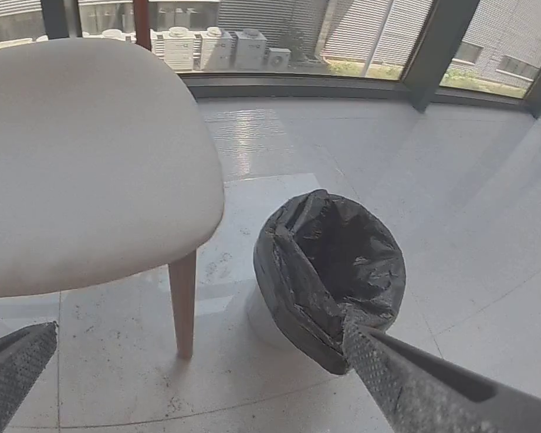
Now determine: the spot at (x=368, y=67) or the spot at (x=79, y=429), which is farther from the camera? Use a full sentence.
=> Between the spot at (x=368, y=67) and the spot at (x=79, y=429), the greater distance from the camera belongs to the spot at (x=368, y=67).
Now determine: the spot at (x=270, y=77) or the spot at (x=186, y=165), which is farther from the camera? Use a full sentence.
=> Between the spot at (x=270, y=77) and the spot at (x=186, y=165), the greater distance from the camera belongs to the spot at (x=270, y=77).
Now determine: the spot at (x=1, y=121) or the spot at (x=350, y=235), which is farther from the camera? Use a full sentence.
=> Between the spot at (x=1, y=121) and the spot at (x=350, y=235), the greater distance from the camera belongs to the spot at (x=350, y=235).
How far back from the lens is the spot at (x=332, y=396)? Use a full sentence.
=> The image puts the spot at (x=332, y=396) at a depth of 56.6 centimetres.
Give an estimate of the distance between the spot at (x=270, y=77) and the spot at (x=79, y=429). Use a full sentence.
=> The segment joining the spot at (x=270, y=77) and the spot at (x=79, y=429) has a length of 118.8 centimetres.
